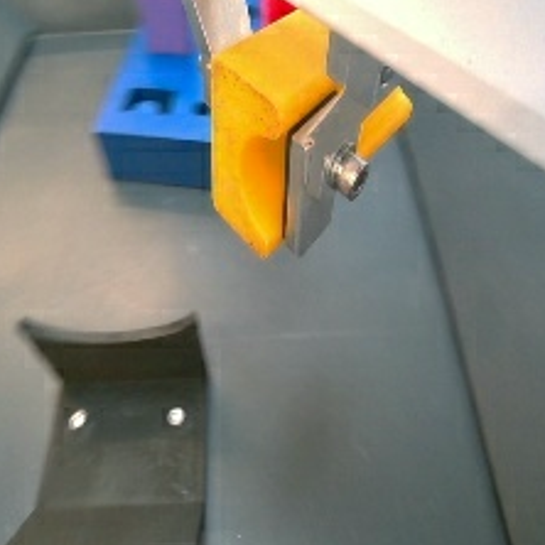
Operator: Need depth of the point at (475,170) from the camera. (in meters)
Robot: 0.357 meters
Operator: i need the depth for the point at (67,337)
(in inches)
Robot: 10.2 inches
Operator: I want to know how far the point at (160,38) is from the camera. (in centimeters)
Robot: 42.2 centimeters
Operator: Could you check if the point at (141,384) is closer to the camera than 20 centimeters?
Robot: nope
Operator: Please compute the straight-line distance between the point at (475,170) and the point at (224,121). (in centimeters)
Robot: 31.1 centimeters
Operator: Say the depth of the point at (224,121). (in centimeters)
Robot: 12.1 centimeters
